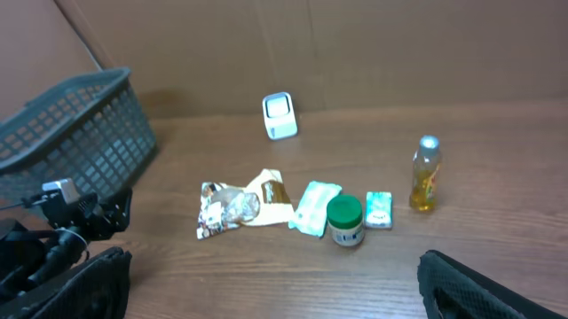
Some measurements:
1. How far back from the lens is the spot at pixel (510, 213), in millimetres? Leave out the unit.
529
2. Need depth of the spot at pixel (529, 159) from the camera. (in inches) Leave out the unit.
23.8
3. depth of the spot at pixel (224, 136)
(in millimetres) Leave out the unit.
961
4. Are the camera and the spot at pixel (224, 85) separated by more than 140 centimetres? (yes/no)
no
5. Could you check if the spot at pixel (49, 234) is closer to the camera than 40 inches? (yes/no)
yes
